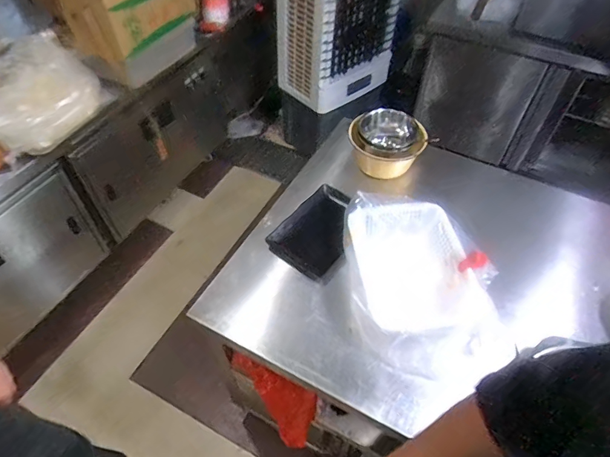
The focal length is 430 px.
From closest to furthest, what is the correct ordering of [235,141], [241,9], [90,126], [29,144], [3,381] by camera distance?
[3,381] < [29,144] < [90,126] < [241,9] < [235,141]

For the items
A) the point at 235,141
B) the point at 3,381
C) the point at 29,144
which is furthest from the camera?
the point at 235,141

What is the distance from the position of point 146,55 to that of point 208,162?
3.736ft

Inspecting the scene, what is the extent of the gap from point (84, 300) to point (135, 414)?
0.69m

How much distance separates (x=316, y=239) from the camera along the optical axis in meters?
1.10

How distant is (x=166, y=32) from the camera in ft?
5.11

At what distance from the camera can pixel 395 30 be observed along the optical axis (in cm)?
242.1

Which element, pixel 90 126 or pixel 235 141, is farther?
pixel 235 141

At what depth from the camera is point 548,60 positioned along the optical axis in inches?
95.12

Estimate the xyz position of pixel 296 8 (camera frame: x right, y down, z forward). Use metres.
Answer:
(-0.037, -1.009, 1.961)

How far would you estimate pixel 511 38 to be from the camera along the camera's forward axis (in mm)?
2384

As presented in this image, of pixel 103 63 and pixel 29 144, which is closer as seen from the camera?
pixel 29 144

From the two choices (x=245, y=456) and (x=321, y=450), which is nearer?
(x=321, y=450)

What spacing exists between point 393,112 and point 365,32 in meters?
1.22

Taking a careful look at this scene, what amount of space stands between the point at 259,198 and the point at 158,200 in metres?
0.60

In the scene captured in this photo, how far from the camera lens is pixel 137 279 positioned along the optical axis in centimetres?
199.7

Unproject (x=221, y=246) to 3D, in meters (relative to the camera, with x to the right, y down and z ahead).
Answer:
(-0.409, 0.091, 2.100)

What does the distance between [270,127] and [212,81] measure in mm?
426

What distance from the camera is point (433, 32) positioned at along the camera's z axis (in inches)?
90.52

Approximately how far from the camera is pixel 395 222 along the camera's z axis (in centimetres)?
104.1

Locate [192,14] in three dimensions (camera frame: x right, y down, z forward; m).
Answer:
(-0.438, -0.838, 1.671)

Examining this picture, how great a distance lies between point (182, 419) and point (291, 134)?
1.70 m

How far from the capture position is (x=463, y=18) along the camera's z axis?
2037mm
